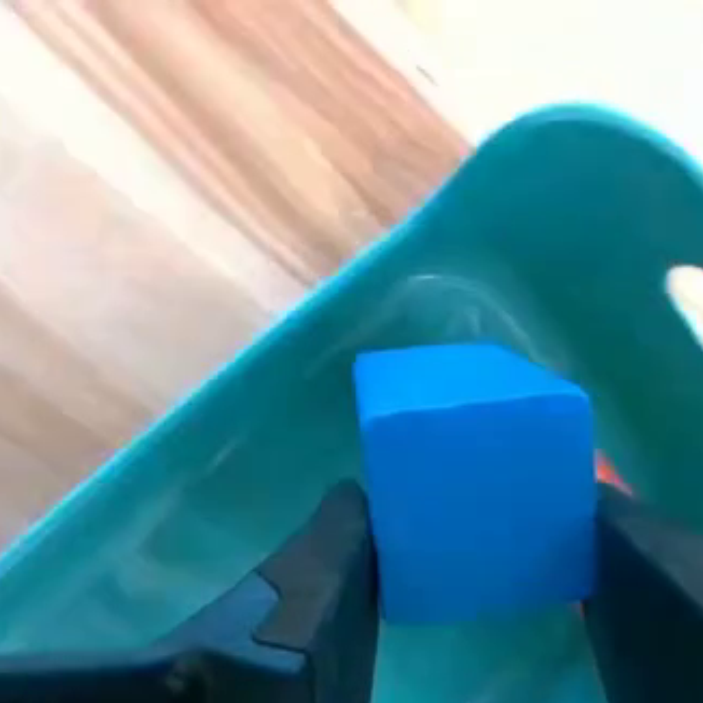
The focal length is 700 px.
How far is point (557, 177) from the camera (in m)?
0.15
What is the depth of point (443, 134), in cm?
20.1
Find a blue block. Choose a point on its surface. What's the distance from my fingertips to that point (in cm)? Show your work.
Where the fingertips would meet: pixel (489, 508), depth: about 10.9 cm
Blue block: pixel (471, 486), depth: about 9.0 cm
Forward = object depth - fingertip depth = 9.0 - 10.9 = -1.9 cm
Right of the fingertips: about -0.4 cm
Down from the fingertips: about -0.6 cm
Straight-line distance = sqrt(forward^2 + right^2 + down^2) = sqrt((-1.9)^2 + (-0.4)^2 + (-0.6)^2) = 2.0 cm
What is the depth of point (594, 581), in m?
0.09
